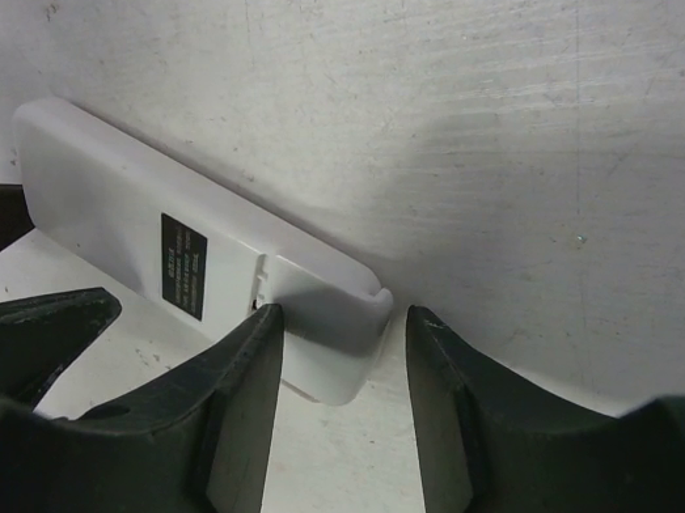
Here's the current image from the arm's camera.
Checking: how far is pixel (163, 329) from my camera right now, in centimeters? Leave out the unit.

22.1

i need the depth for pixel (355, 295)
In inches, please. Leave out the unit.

5.3

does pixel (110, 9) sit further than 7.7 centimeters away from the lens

yes

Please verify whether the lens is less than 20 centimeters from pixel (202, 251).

yes

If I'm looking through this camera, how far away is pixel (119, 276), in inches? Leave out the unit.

7.2

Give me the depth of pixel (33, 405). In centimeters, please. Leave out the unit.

16.4

